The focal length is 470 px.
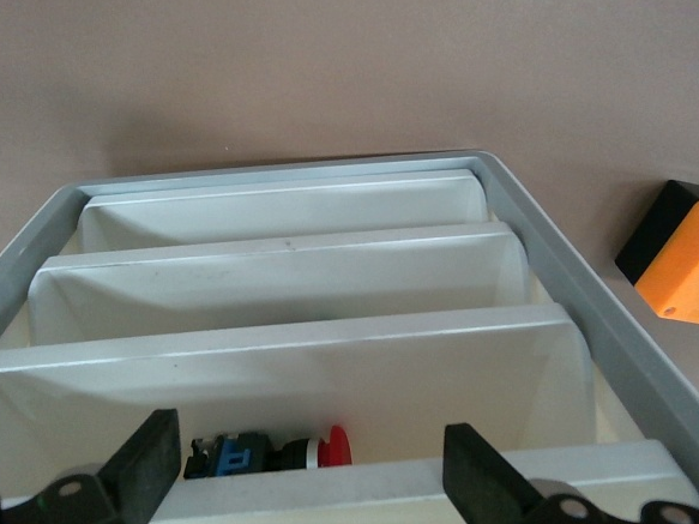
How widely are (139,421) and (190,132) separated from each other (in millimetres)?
179

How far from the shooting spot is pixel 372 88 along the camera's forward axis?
0.288 m

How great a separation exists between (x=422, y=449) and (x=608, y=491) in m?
0.109

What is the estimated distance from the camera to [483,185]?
0.296 metres

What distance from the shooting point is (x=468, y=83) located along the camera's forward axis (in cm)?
28.8

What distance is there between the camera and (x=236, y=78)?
11.08 inches

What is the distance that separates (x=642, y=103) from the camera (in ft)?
0.980

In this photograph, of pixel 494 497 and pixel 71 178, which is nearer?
pixel 494 497

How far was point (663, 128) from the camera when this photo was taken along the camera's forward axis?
1.014ft

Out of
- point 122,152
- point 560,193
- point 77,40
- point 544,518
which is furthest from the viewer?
point 560,193

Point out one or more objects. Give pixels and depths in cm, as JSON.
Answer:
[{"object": "drawer", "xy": [319, 497], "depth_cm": 14.4}]

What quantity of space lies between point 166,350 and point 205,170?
0.154 metres

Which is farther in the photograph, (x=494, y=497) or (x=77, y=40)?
(x=77, y=40)

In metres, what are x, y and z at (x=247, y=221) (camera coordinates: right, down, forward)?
(-0.068, -0.027, 0.309)

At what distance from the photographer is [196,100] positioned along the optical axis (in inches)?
11.33

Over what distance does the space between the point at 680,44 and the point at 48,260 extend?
0.382m

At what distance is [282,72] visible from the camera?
280mm

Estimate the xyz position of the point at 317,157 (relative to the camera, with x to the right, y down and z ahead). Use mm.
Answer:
(-22, -70, 314)
